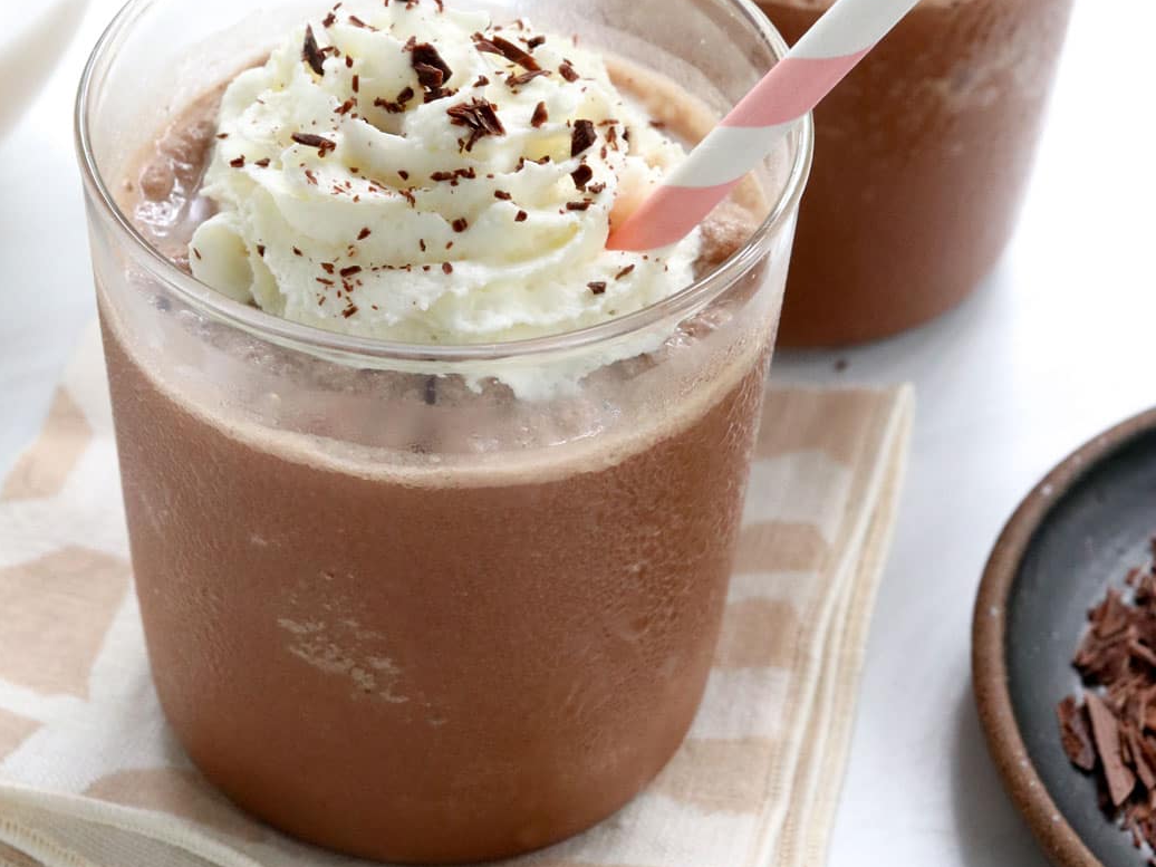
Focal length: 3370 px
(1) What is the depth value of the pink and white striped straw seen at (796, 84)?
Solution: 38.5 cm
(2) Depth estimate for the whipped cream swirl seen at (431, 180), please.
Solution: 39.3 cm
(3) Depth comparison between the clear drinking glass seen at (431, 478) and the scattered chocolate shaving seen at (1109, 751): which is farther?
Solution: The scattered chocolate shaving
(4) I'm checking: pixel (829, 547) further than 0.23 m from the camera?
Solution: Yes
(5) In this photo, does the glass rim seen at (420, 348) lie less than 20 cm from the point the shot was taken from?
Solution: No
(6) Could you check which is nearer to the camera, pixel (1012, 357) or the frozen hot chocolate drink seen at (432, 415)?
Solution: The frozen hot chocolate drink seen at (432, 415)
